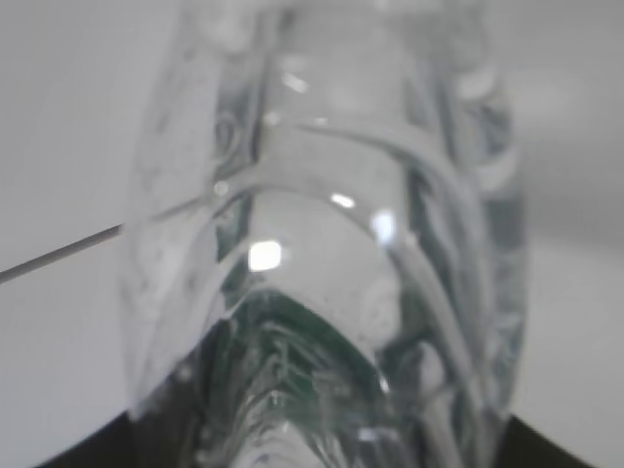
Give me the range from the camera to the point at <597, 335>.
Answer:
roughly 26.9cm
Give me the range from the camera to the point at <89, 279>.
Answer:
roughly 36.6cm
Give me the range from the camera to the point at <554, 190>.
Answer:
roughly 25.6cm
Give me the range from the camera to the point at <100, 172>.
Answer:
roughly 35.7cm
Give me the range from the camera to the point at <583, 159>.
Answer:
roughly 23.7cm
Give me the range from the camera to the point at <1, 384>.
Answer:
roughly 34.6cm
